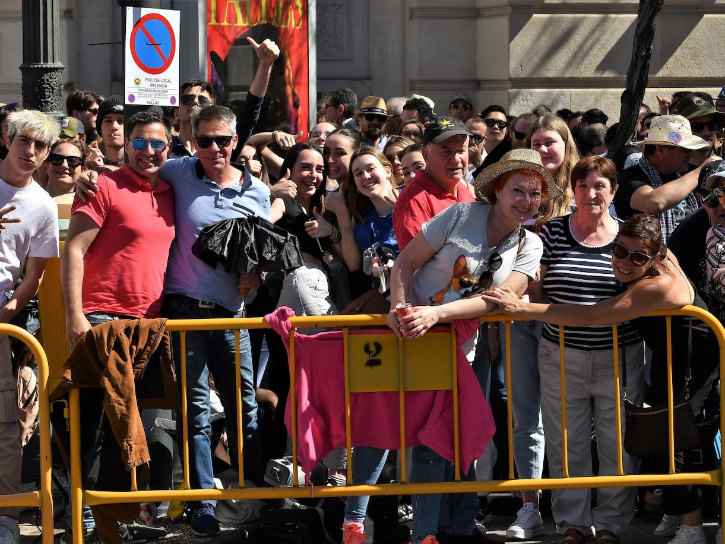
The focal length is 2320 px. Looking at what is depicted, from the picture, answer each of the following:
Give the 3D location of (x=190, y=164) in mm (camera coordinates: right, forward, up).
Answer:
(-896, 12129, 560)

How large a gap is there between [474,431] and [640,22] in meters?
13.9

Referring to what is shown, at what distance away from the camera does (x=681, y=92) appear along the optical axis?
25.5m

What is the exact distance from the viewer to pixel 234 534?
11.7m

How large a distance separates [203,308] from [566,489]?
2.10 meters

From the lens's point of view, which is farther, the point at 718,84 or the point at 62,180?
the point at 718,84

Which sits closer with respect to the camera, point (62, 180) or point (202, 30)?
point (62, 180)

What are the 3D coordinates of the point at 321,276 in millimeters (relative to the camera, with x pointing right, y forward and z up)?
(-232, 13155, -25)

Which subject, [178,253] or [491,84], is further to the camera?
[491,84]

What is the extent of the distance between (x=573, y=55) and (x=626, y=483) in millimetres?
17338

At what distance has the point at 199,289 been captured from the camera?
11793mm

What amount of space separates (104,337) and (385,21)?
63.2 ft

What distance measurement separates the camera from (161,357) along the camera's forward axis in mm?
10754

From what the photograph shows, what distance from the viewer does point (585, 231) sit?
11622 mm

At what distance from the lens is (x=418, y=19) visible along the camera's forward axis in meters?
29.0

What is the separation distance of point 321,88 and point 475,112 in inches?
99.5

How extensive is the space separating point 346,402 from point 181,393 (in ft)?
4.33

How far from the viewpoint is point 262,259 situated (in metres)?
11.7

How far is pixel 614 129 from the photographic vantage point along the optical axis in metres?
20.7

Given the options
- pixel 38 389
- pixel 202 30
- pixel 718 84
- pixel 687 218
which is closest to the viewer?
pixel 38 389

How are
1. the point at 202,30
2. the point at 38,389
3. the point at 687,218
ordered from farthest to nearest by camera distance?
the point at 202,30, the point at 687,218, the point at 38,389

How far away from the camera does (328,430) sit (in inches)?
428

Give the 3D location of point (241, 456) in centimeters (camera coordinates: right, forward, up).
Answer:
(-57, 1089, -86)
